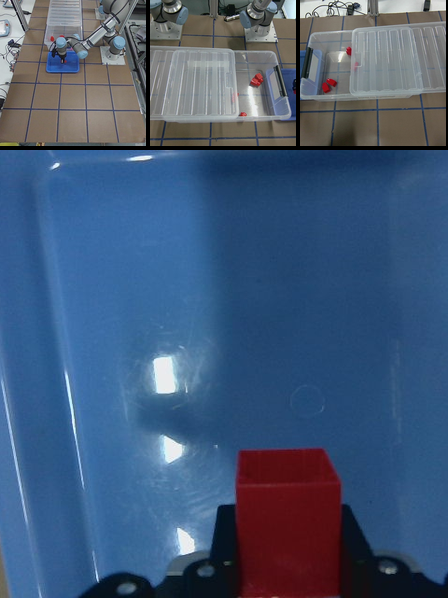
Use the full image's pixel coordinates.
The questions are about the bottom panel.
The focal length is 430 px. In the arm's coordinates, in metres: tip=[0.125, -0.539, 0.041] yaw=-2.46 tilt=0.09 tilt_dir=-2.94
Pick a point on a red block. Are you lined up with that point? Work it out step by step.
Red block: pixel (286, 519)
Spot straight below the gripper: (283, 530)
Gap right in the image ≈ -0.003 m
Gap up in the image ≈ 0.017 m
Image right, in the arm's axes = (cos(yaw), sin(yaw)) = (cos(-2.46), sin(-2.46)) = (-0.777, -0.630)
Image up, in the arm's axes = (-sin(yaw), cos(yaw)) = (0.630, -0.777)
Move = gap right × image right + gap up × image up = -0.003 × (-0.777, -0.630) + 0.017 × (0.630, -0.777) = (0.013, -0.011) m
Goal = tip + move = (0.125, -0.539) + (0.013, -0.011) = (0.138, -0.550) m
Length of the move = √(0.013² + (-0.011)²) = 0.017 m
Lined up (within 0.02 m)? 0.017 < 0.02, so yes
